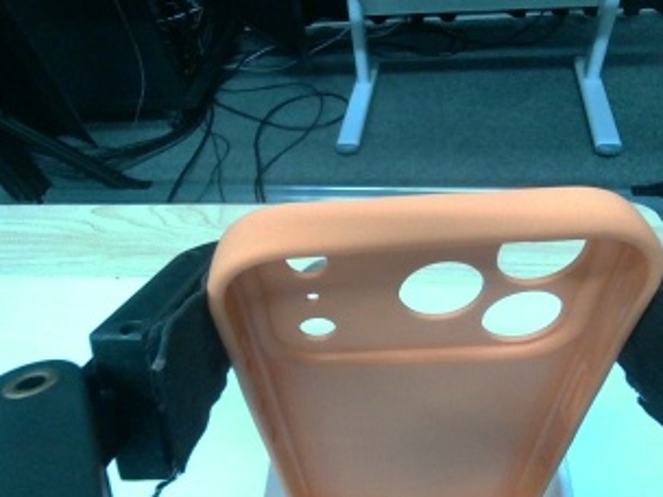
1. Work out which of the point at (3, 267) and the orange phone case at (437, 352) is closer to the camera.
the orange phone case at (437, 352)
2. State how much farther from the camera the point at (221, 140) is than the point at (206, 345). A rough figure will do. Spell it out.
one thousand five hundred fourteen millimetres
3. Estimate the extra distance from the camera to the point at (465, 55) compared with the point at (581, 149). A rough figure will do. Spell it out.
four hundred twelve millimetres
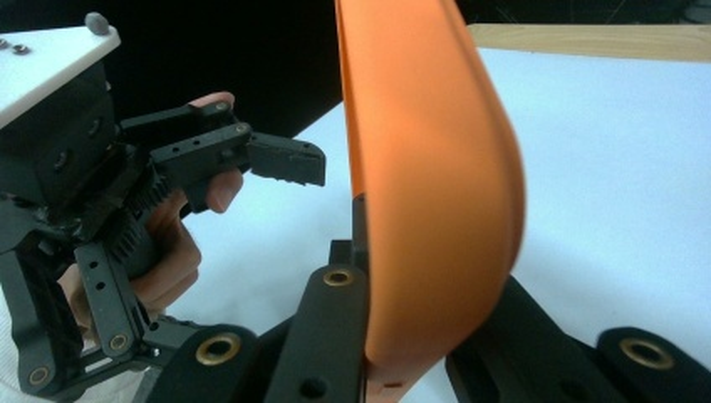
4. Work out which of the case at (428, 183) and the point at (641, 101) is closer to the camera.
the case at (428, 183)
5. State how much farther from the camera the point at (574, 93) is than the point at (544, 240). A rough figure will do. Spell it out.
ninety-three millimetres
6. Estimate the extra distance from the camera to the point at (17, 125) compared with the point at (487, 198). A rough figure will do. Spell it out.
eighty-five millimetres
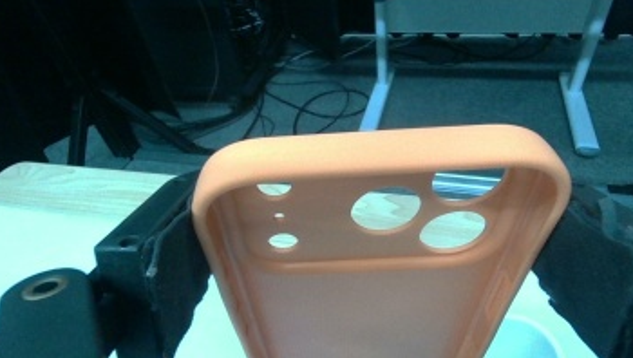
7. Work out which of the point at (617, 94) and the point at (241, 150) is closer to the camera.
the point at (241, 150)
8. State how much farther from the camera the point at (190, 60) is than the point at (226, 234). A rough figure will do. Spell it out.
one thousand four hundred fifty-two millimetres
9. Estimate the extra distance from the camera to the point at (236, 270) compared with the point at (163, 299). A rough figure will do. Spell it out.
twenty-two millimetres
